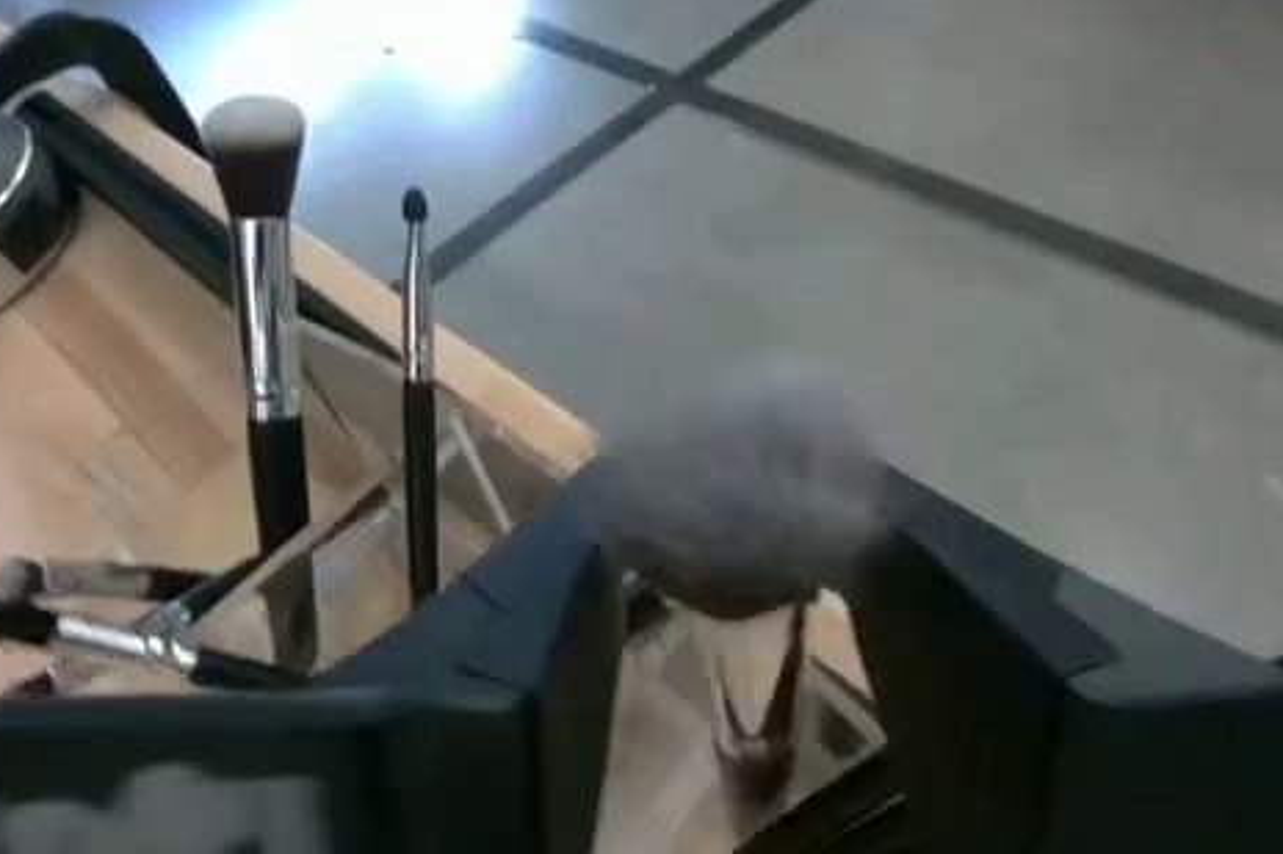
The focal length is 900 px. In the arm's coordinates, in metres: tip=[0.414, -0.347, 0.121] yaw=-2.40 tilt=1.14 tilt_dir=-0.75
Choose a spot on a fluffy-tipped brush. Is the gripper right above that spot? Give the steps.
Fluffy-tipped brush: pixel (756, 537)
Where the gripper would land: (796, 818)
Offset right in the image ≈ 0.001 m
Offset up in the image ≈ -0.020 m (measured in the arm's xy plane; from this camera angle, the point appears above the landing spot)
Image right, in the arm's axes = (cos(yaw), sin(yaw)) = (cos(-2.40), sin(-2.40)) = (-0.737, -0.675)
Image up, in the arm's axes = (-sin(yaw), cos(yaw)) = (0.675, -0.737)
Move = offset right · image right + offset up · image up = 0.001 · (-0.737, -0.675) + (-0.020) · (0.675, -0.737) = (-0.014, 0.014) m
New position = tip + move = (0.414, -0.347) + (-0.014, 0.014) = (0.400, -0.333) m
Distance to move = √((-0.014)² + 0.014²) = 0.01980 m
Lined up (within 0.02 m)? 0.01980 < 0.02, so yes
